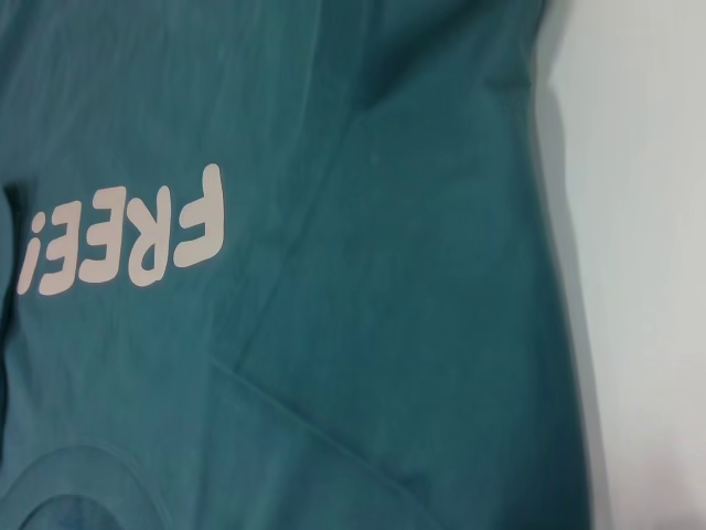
### I'd like the distance from the camera to the point at 301,322.
a. 14.5 cm
b. 27.3 cm
b

### How far apart are the point at 610,282 and the point at 300,255 in real space, point to point?
a. 12.6 cm
b. 18.5 cm
c. 8.6 cm
d. 5.9 cm
a

### Report the depth value at the point at 610,282.
a. 39.1 cm
b. 73.8 cm
c. 139.4 cm
d. 20.7 cm
d

### How far apart, point to point, are the point at 506,285 and the point at 301,322?
a. 16.4 cm
b. 9.0 cm
b

